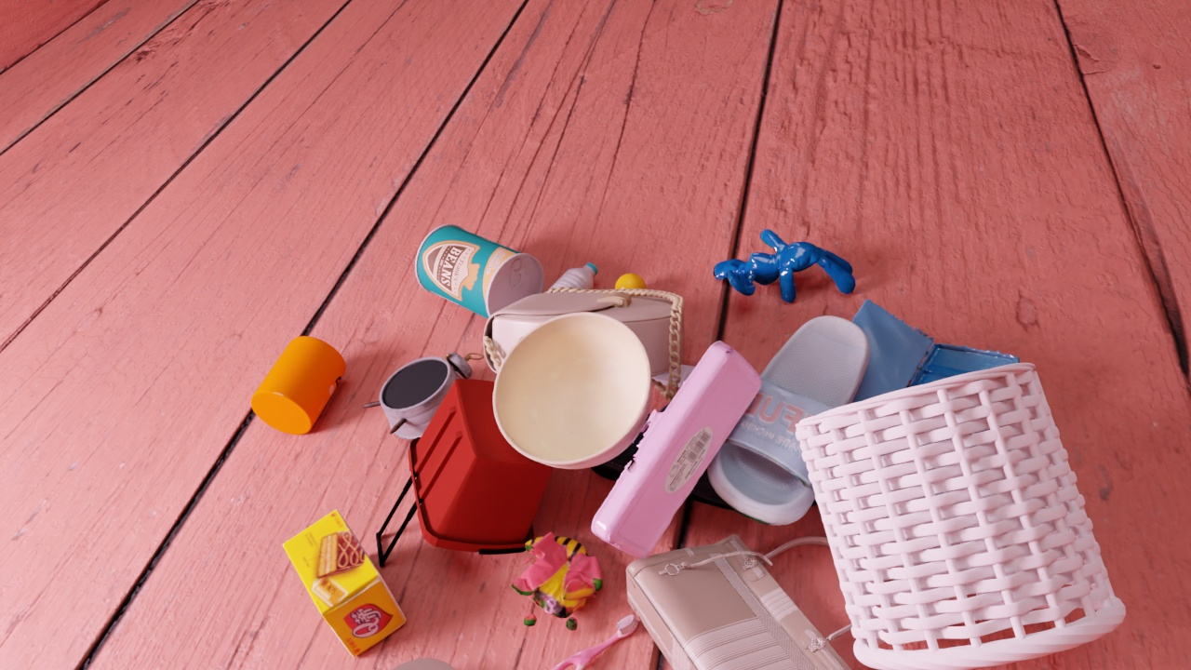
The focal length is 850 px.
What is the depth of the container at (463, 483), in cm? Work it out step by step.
Edges: (470, 378), (470, 552)
Actual size ~ 17.7 cm
Size in pixels = 552 - 378 = 174 px
Depth = focal length * actual size / size in pixels = 850 * 17.7 / 174 = 86.5 cm
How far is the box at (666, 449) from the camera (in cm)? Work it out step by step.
Edges: (738, 352), (611, 544)
Actual size ~ 21.1 cm
Size in pixels = sqrt((738 - 611)**2 + (544 - 352)**2) = 230 px
Depth = focal length * actual size / size in pixels = 850 * 21.1 / 230 = 78.0 cm
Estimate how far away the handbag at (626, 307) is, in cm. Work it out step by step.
Edges: (482, 334), (687, 366)
Actual size ~ 23.0 cm
Size in pixels = sqrt((687 - 482)**2 + (366 - 334)**2) = 207 px
Depth = focal length * actual size / size in pixels = 850 * 23.0 / 207 = 94.4 cm
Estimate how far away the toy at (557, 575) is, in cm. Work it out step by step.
Edges: (569, 537), (569, 629)
Actual size ~ 8.7 cm
Size in pixels = 629 - 537 = 92 px
Depth = focal length * actual size / size in pixels = 850 * 8.7 / 92 = 80.4 cm
